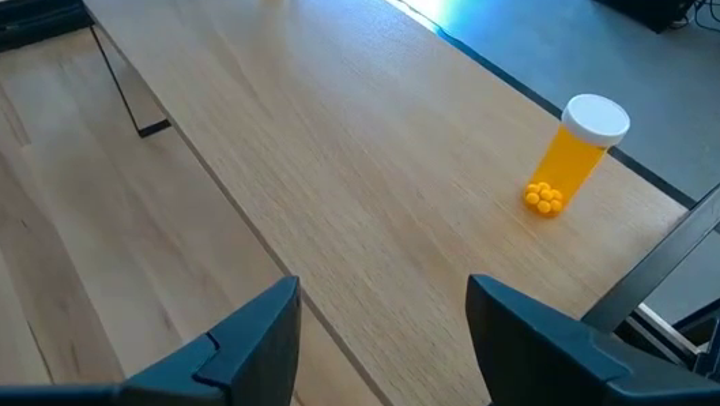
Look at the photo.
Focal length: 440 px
[INFO] the orange bottle at (573, 155) depth: 20 centimeters
[INFO] point (585, 202) depth value: 24 centimeters
[INFO] depth at point (561, 289): 21 centimeters
[INFO] viewer distance to point (463, 368): 18 centimeters
[INFO] 3D distance between point (14, 74) and the orange bottle at (573, 155): 58 centimeters
[INFO] which farther point (17, 109) vs point (632, 75): point (632, 75)
